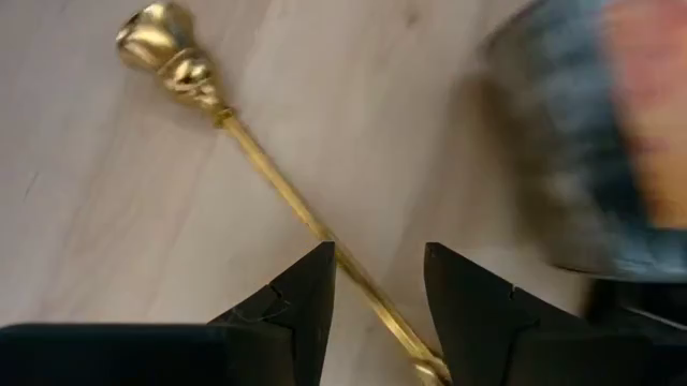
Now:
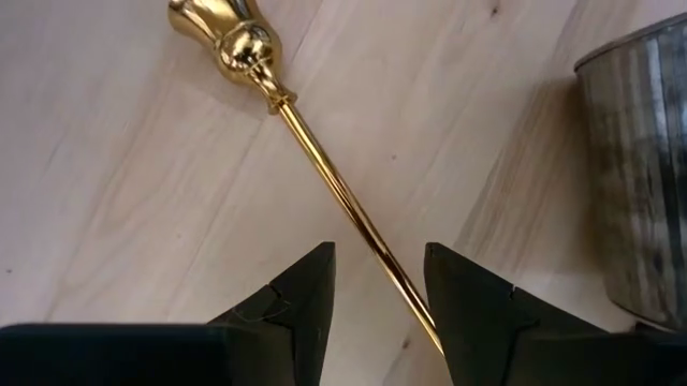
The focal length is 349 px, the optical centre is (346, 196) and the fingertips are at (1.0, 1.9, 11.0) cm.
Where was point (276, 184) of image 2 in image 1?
[231, 193]
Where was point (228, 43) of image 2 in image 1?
[170, 70]
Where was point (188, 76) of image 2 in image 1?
[146, 108]
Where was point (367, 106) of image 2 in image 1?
[308, 115]
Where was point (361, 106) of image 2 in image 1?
[302, 116]
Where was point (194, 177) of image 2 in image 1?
[158, 194]
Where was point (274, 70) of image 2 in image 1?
[215, 89]
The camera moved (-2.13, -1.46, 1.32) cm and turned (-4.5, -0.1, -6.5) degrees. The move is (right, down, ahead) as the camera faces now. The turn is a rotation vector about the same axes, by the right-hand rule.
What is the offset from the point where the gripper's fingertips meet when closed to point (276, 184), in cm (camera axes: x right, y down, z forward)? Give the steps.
Same point in image 1: (231, 193)
Lens distortion: small
Without the rotation = (231, 193) rotated by (4.5, 0.1, 6.5) degrees = (234, 153)
Shift in x = 234 - 276 = -42 px
Pixels from centre = 234 - 346 = -112 px
Depth = (focal length * move right - pixels from centre * move ahead) / shift = (349 * (-2.13) - (-112) * 1.32) / (-42) = (-743.37 - (-147.84)) / (-42) = -595.53 / (-42) = 14.2 cm
Right of the camera = (x - centre x) * depth / focal length = (276 - 346) * 14.2 / 349 = -2.8 cm
Down from the camera = (y - centre y) * depth / focal length = (184 - 196) * 14.2 / 349 = -0.5 cm
From the fingertips = (right, down, depth) - fingertips = (-2.8, -0.5, 14.2) - (1.0, 1.9, 11.0) = (-3.8, -2.4, 3.2) cm
If I closed now, would that point be between the fingertips? no
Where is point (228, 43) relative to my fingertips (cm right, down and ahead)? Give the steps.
Same point in image 1: (170, 70)
Lens distortion: small
Without the rotation = (170, 70) rotated by (4.5, 0.1, 6.5) degrees = (182, 18)
Shift in x = 182 - 228 = -46 px
Pixels from centre = 182 - 346 = -164 px
Depth = (focal length * move right - pixels from centre * move ahead) / shift = (349 * (-2.13) - (-164) * 1.32) / (-46) = (-743.37 - (-216.48)) / (-46) = -526.89 / (-46) = 11.5 cm
Right of the camera = (x - centre x) * depth / focal length = (228 - 346) * 11.5 / 349 = -3.9 cm
Down from the camera = (y - centre y) * depth / focal length = (43 - 196) * 11.5 / 349 = -5.0 cm
From the fingertips = (right, down, depth) - fingertips = (-3.9, -5.0, 11.5) - (1.0, 1.9, 11.0) = (-4.9, -6.9, 0.5) cm
If I closed now, would that point be between the fingertips? no
